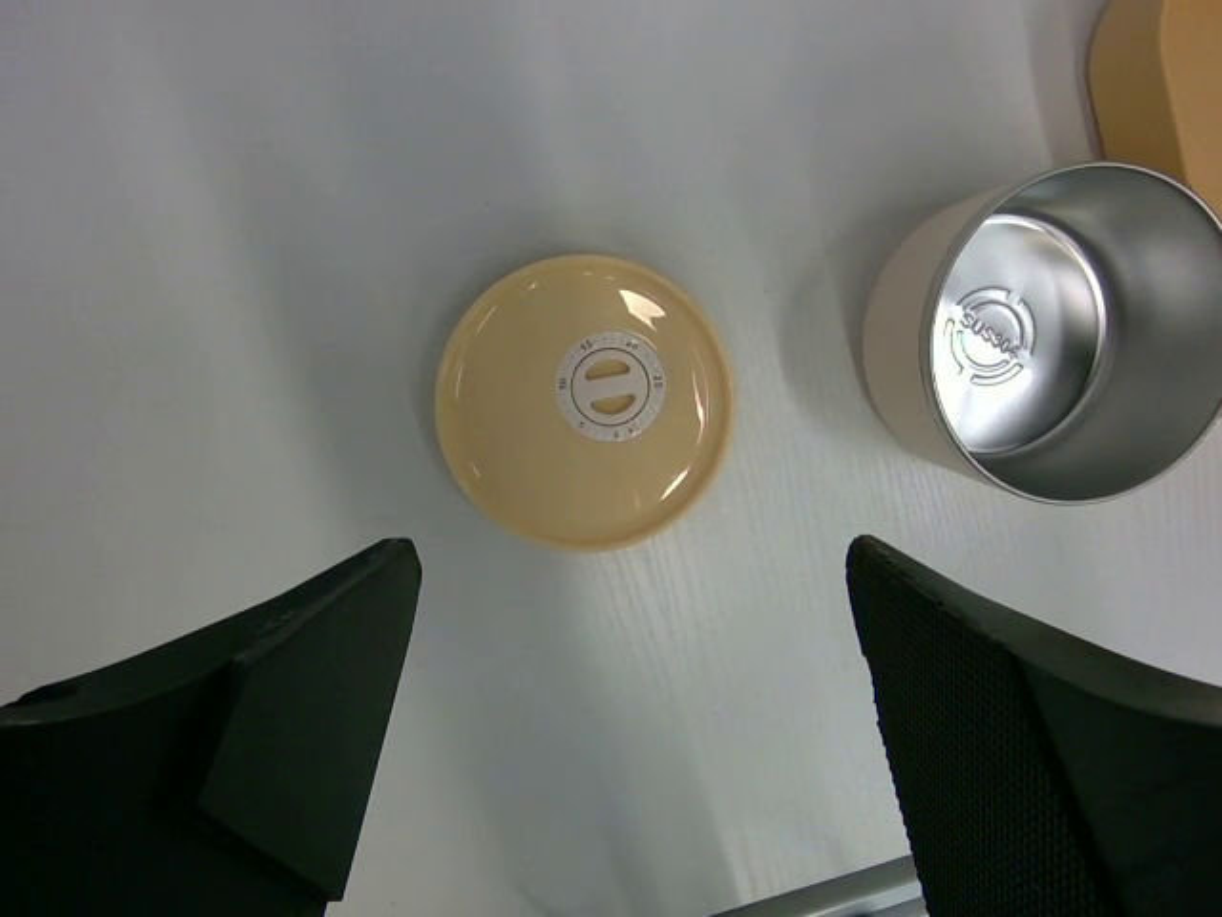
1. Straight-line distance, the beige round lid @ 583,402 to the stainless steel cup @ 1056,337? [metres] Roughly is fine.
0.20
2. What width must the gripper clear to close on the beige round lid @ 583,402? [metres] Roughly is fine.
0.11
